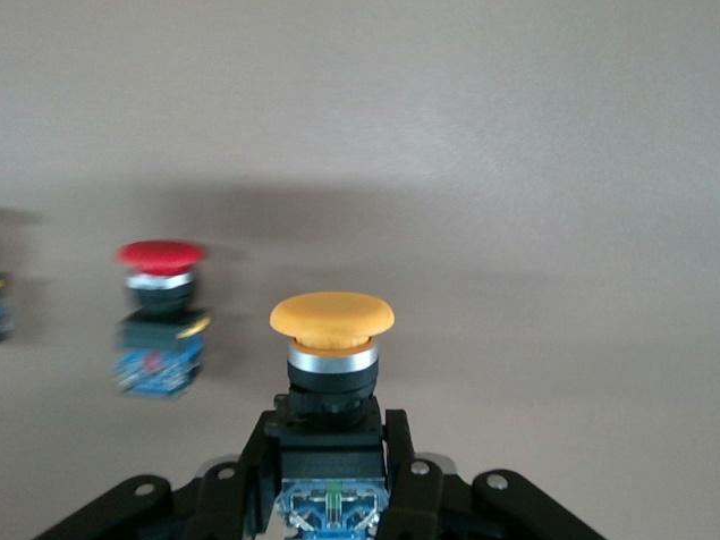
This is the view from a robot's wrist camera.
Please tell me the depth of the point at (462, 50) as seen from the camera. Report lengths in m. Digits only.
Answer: 0.223
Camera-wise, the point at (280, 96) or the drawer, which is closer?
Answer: not in frame
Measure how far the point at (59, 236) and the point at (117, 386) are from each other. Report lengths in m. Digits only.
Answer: 0.093
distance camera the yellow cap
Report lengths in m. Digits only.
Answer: 0.142
